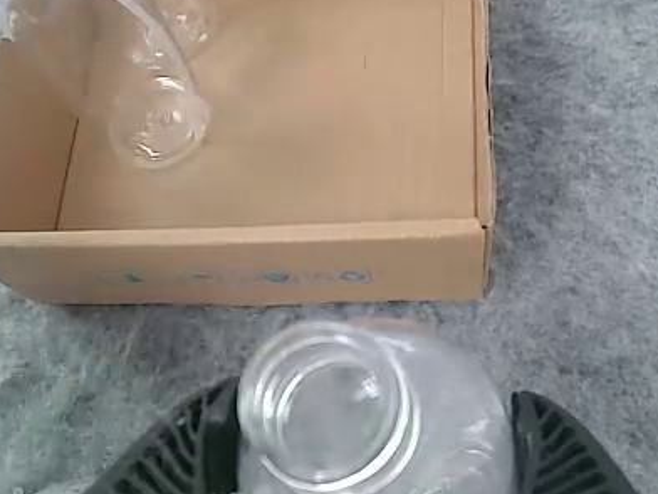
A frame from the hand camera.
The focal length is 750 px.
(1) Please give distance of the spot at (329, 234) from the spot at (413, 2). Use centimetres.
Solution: 17.5 cm
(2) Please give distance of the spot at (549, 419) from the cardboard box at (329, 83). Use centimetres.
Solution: 27.0 cm
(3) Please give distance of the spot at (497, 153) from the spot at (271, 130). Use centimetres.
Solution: 10.8 cm
